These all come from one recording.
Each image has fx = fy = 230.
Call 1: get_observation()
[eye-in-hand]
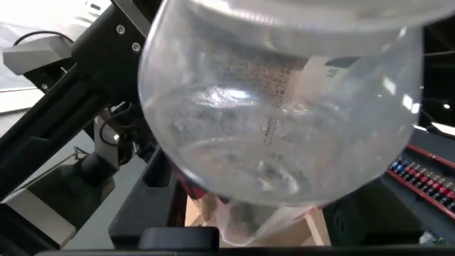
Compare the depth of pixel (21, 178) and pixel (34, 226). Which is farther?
pixel (34, 226)
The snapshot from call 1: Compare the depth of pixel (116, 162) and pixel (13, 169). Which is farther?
pixel (116, 162)
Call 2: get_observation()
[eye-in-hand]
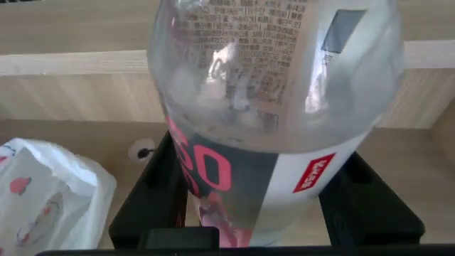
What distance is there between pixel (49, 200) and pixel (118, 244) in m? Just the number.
0.456
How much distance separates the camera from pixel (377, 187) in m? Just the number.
0.079
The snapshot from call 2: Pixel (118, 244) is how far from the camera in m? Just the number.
0.069
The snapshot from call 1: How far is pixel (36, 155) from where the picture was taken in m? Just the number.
0.252
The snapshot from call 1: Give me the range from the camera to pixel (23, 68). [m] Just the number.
0.533
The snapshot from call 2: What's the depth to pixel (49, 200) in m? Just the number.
0.411
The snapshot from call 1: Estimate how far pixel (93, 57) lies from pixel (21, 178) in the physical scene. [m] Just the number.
0.172
